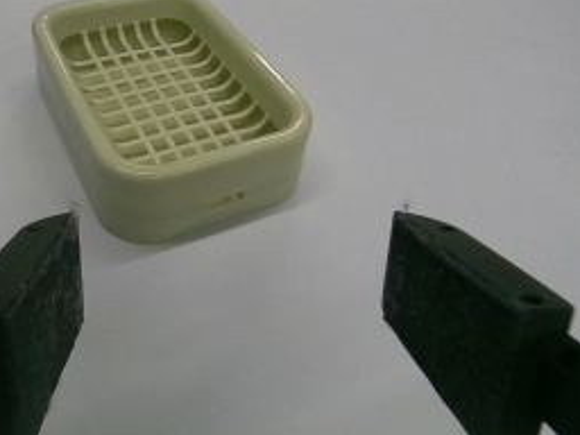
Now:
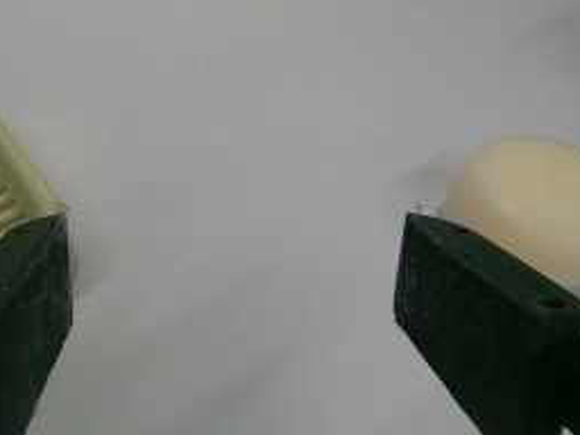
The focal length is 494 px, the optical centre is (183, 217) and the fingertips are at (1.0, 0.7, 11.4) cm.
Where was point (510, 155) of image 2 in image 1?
out of view
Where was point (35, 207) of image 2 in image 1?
[277, 110]
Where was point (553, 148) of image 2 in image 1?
out of view
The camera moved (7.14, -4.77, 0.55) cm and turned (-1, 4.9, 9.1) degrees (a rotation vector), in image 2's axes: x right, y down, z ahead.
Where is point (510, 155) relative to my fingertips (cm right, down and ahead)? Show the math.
In image 1: out of view, so can't triangulate
Estimated depth ≈ 20.5 cm
Right of the camera = (x - centre x) * depth / focal length = (510 - 183) * 20.5 / 494 = 13.6 cm
Down from the camera = (y - centre y) * depth / focal length = (155 - 217) * 20.5 / 494 = -2.6 cm
Offset = (right, down, depth) - fingertips = (13.6, -2.6, 20.5) - (1.0, 0.7, 11.4) = (12.6, -3.3, 9.1) cm
Between the fingers? no
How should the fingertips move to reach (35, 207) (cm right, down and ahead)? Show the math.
In image 1: (277, 110)
Lens distortion: small
Corrected for the turn = (277, 110) rotated by (1, -4.9, -9.1) degrees = (216, 92)
Parallax in x = 216 - 35 = 181 px
Pixels from centre = 216 - 183 = 33 px
Depth = (focal length * move right - pixels from centre * move ahead) / parallax = (494 * 7.14 - 33 * 0.55) / 181 = (3527.16 - 18.15) / 181 = 3509.01 / 181 = 19.4 cm
Right of the camera = (x - centre x) * depth / focal length = (35 - 183) * 19.4 / 494 = -5.8 cm
Down from the camera = (y - centre y) * depth / focal length = (207 - 217) * 19.4 / 494 = -0.4 cm
Offset = (right, down, depth) - fingertips = (-5.8, -0.4, 19.4) - (1.0, 0.7, 11.4) = (-6.8, -1.1, 8.0) cm
Between the fingers? no
